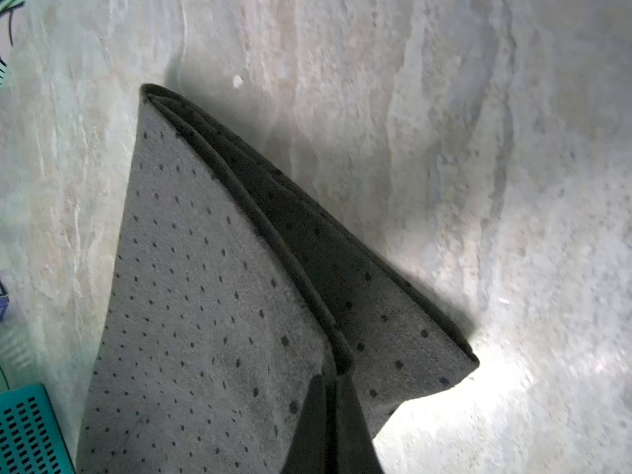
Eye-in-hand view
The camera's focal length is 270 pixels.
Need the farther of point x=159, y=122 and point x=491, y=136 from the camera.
point x=159, y=122
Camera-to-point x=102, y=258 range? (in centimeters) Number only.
29.5
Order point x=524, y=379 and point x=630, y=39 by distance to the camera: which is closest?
point x=630, y=39
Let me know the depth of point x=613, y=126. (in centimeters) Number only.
10.5
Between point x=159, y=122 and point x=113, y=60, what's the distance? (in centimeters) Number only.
10.3
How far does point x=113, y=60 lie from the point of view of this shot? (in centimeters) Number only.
24.1
